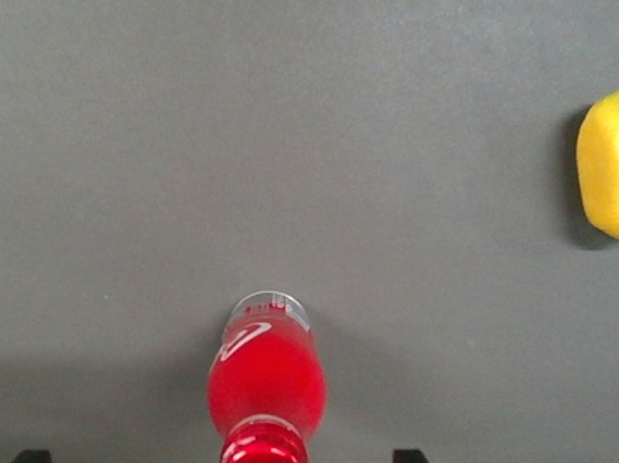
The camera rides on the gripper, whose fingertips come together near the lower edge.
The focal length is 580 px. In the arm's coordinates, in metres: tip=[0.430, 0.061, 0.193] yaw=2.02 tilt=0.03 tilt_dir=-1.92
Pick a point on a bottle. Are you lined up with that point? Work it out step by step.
Bottle: pixel (266, 378)
Spot straight below the gripper: (232, 383)
Gap right in the image ≈ 0.013 m
Gap up in the image ≈ 0.002 m
Image right, in the arm's axes = (cos(yaw), sin(yaw)) = (cos(2.02), sin(2.02)) = (-0.434, 0.901)
Image up, in the arm's axes = (-sin(yaw), cos(yaw)) = (-0.901, -0.434)
Move = gap right × image right + gap up × image up = 0.013 × (-0.434, 0.901) + 0.002 × (-0.901, -0.434) = (-0.007, 0.011) m
New position = tip + move = (0.430, 0.061) + (-0.007, 0.011) = (0.423, 0.072) m
Distance to move = √((-0.007)² + 0.011²) = 0.013 m
Lined up (within 0.02 m)? 0.013 < 0.02, so yes
